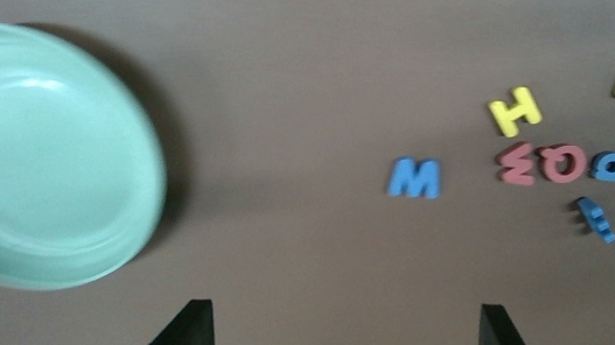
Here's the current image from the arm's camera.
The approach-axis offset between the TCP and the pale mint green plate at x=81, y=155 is 7.1 in.
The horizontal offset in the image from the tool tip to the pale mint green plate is 8.4 in to the left.
